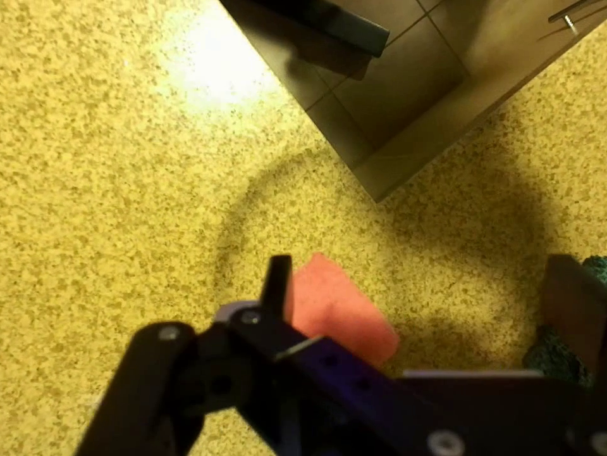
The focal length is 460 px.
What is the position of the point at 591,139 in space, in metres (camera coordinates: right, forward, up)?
(0.316, 0.490, 0.097)

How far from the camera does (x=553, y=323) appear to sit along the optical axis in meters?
0.149

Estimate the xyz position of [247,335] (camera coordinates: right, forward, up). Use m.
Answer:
(-0.013, 0.109, -0.025)

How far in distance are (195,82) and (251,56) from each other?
62 mm

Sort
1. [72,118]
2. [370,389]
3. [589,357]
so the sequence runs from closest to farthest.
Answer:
[370,389] < [589,357] < [72,118]

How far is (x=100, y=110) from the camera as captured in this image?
467mm

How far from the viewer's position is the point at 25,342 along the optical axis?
0.486m

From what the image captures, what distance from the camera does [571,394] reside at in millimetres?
89

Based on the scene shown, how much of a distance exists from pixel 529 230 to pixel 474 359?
0.159 m

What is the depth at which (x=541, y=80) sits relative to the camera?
0.480 m

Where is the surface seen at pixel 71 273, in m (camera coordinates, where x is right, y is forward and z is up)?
(-0.231, 0.481, -0.045)

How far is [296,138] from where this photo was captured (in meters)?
0.478

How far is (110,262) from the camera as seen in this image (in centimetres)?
48.2

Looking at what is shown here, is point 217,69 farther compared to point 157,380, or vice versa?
point 217,69

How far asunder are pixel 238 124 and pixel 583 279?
1.282ft

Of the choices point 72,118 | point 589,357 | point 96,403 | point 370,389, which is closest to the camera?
point 370,389

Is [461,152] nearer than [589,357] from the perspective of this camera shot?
No

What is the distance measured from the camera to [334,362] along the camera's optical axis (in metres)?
0.091

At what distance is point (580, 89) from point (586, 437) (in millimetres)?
519

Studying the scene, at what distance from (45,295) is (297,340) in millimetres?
456

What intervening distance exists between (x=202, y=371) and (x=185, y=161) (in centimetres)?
39.0

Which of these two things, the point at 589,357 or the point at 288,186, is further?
the point at 288,186

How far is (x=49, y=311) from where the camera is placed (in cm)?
48.4
